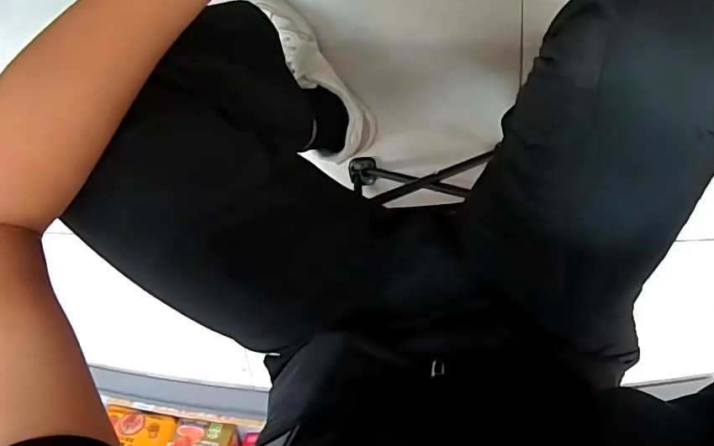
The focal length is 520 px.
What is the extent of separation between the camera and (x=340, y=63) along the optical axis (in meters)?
0.768

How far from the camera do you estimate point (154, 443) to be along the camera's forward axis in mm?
890

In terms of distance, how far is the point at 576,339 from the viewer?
425 mm

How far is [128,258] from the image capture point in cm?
36.1

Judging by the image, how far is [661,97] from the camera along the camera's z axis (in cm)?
21.0

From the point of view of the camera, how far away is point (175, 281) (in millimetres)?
376

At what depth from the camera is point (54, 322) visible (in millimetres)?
238
